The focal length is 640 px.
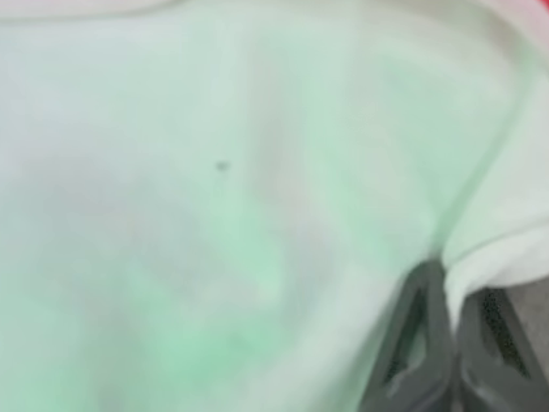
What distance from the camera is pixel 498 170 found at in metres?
0.091

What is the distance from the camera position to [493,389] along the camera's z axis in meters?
0.072

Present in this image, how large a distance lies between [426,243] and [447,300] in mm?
10

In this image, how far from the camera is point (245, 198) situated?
10.3 centimetres

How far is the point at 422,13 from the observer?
3.93 inches

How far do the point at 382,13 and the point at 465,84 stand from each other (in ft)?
0.059

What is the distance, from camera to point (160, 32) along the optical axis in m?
0.119

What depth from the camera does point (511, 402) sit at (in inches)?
2.74

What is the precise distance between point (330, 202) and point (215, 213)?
1.8 cm

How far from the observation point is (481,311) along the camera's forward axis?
0.285 feet

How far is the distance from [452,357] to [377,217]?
0.025m

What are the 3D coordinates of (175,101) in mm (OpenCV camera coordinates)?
(-16, -17, 114)

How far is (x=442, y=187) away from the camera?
3.73 inches

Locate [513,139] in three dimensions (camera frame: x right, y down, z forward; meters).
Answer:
(0.035, -0.010, 0.091)

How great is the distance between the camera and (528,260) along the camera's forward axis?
0.086 meters

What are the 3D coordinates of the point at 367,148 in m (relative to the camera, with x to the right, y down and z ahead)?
(0.014, -0.009, 0.098)

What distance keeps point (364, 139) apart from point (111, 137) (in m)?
0.042
